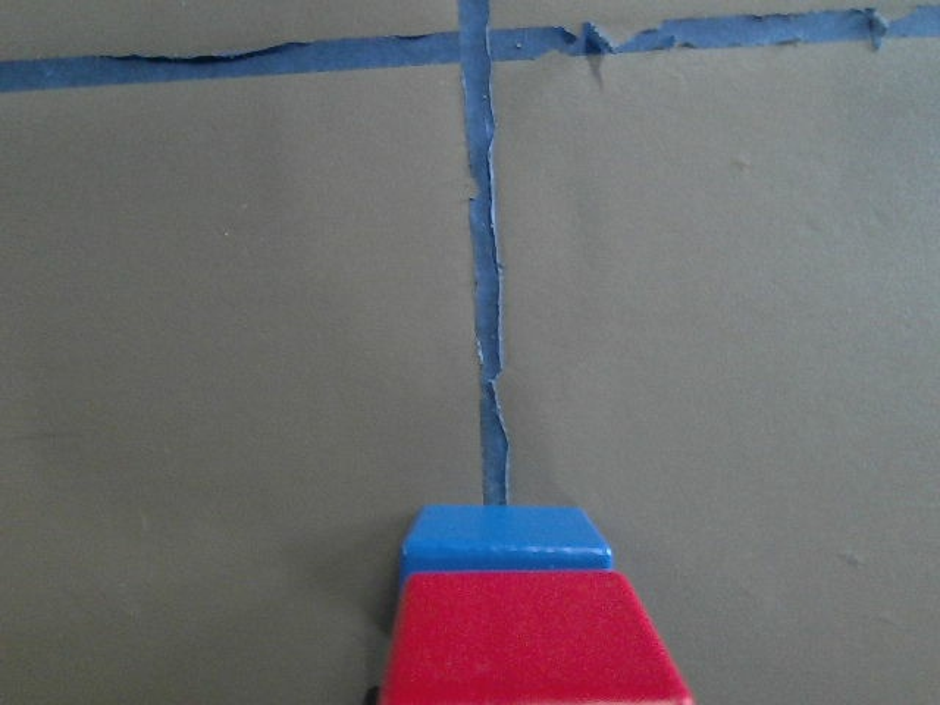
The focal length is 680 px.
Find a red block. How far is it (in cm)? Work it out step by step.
Location: (547, 638)
Opposite edges: (394, 637), (658, 637)
Span in the image = 658 - 394 = 264 px
Real span ≈ 4.9 cm
Distance from the camera = focal length * real span / span in the image = 680 * 4.9 / 264 = 12.6 cm
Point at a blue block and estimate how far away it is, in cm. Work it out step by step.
Location: (494, 536)
Opposite edges: (403, 545), (598, 531)
Span in the image = sqrt((598 - 403)^2 + (545 - 531)^2) = 196 px
Real span ≈ 5.1 cm
Distance from the camera = focal length * real span / span in the image = 680 * 5.1 / 196 = 17.7 cm
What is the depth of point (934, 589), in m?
0.210
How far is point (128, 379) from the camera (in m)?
0.213
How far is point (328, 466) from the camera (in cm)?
21.2
